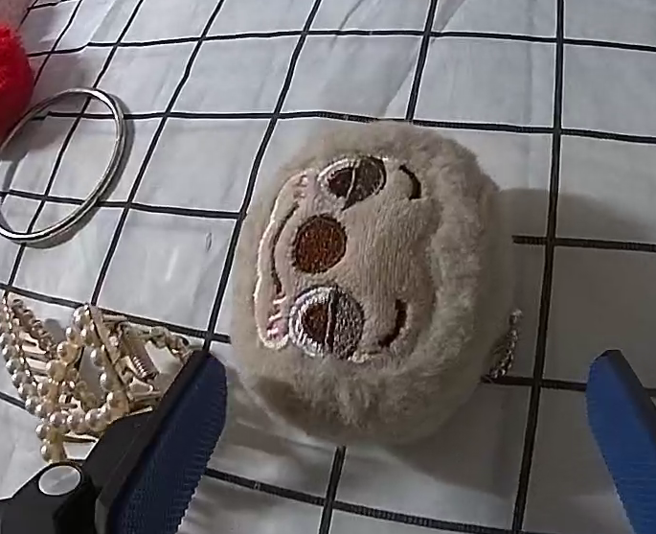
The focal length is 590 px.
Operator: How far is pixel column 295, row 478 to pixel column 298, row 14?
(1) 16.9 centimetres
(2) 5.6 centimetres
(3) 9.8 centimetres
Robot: (1) 16.9 centimetres
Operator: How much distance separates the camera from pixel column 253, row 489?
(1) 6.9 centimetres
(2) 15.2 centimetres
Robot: (2) 15.2 centimetres
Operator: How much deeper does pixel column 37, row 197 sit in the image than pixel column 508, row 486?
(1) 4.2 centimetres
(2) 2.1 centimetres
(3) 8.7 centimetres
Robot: (3) 8.7 centimetres
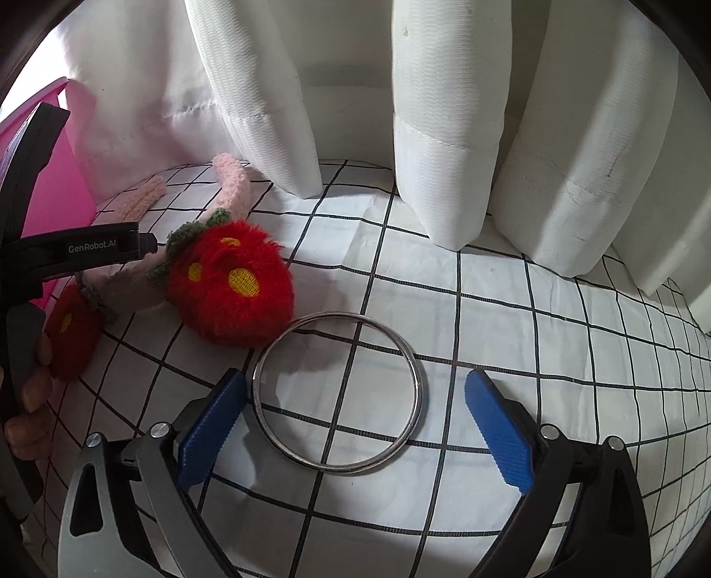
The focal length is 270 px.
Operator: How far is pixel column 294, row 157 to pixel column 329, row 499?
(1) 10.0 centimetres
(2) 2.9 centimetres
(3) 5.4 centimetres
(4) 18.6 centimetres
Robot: (4) 18.6 centimetres
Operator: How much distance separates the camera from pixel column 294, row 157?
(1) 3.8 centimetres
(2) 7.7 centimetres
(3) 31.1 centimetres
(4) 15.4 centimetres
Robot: (4) 15.4 centimetres
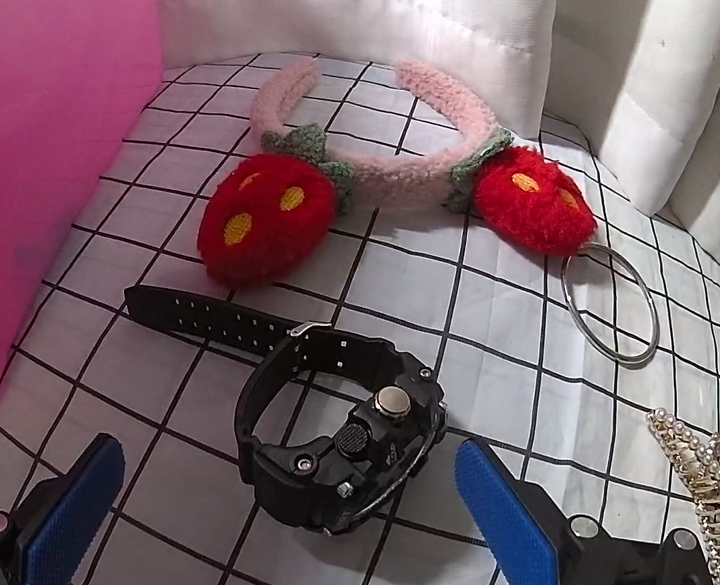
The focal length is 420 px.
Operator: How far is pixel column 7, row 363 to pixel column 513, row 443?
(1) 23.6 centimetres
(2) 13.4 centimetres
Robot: (1) 23.6 centimetres
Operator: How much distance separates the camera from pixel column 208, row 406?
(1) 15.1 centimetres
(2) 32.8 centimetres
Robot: (1) 15.1 centimetres
